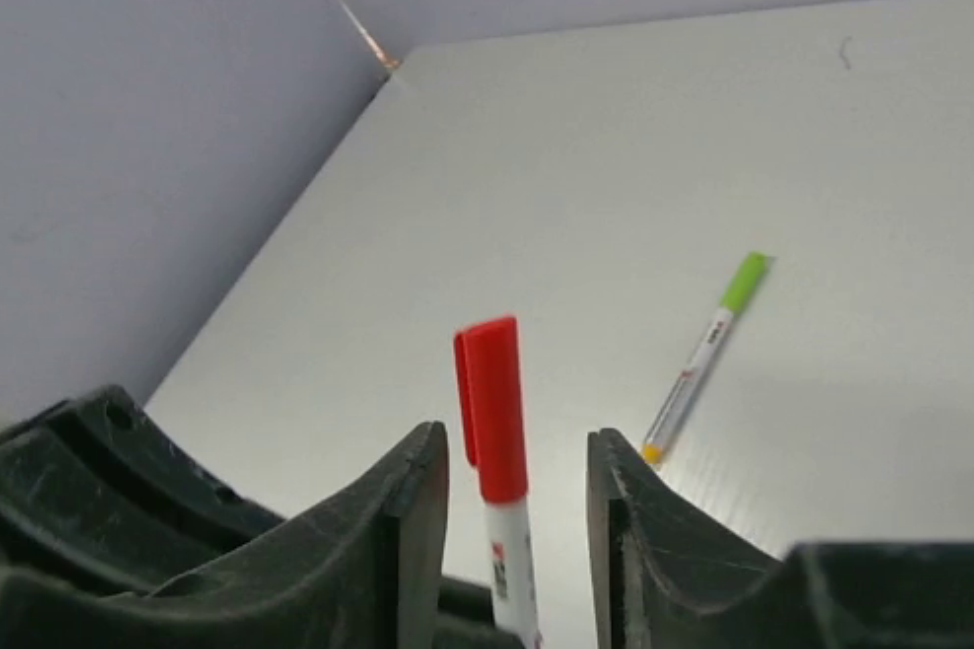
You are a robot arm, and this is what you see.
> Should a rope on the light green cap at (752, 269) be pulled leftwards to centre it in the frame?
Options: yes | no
yes
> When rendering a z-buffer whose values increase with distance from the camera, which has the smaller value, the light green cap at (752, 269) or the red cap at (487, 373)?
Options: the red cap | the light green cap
the red cap
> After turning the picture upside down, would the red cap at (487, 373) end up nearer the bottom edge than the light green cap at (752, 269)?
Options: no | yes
no
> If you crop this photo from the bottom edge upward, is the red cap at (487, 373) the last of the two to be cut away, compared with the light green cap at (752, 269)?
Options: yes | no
no
